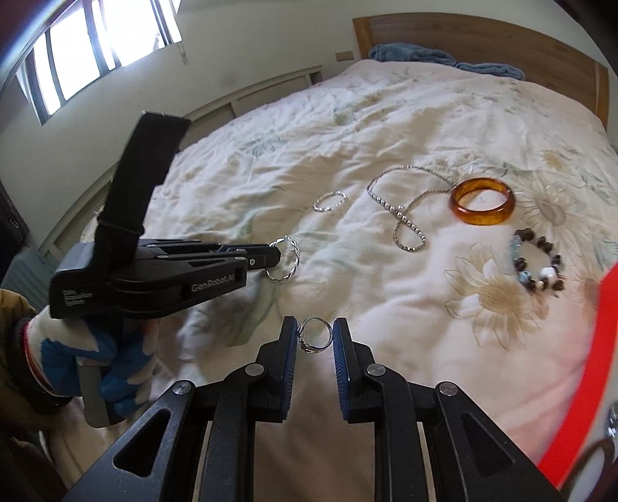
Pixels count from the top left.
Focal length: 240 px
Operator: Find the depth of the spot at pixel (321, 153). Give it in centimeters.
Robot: About 29.3 centimetres.
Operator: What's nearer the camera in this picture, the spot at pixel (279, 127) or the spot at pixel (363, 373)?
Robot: The spot at pixel (363, 373) is the nearer one.
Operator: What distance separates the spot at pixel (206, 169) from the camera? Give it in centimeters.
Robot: Depth: 43.2 centimetres.
